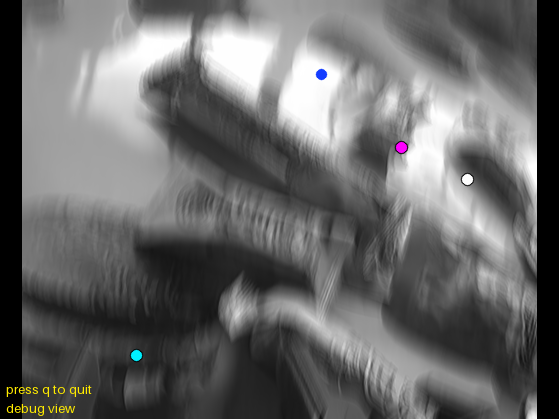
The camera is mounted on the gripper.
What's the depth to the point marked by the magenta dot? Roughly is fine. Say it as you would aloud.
two hundred thirty-nine millimetres
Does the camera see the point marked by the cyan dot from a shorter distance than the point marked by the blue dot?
yes
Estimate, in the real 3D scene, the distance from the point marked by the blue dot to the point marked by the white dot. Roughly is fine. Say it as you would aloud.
one hundred thirteen millimetres
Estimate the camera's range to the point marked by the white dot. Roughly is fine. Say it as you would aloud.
two hundred seventy-one millimetres
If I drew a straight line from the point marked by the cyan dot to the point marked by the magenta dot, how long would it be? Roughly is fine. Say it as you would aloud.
one hundred seventy-two millimetres
